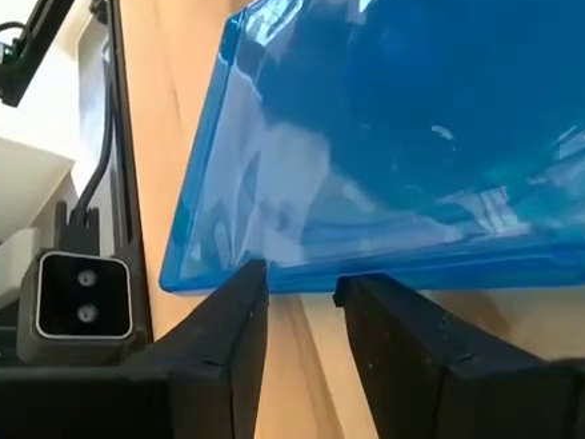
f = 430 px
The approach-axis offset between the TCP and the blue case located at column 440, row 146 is 27 millimetres.
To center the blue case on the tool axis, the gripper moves 41 millimetres right and 27 millimetres up.
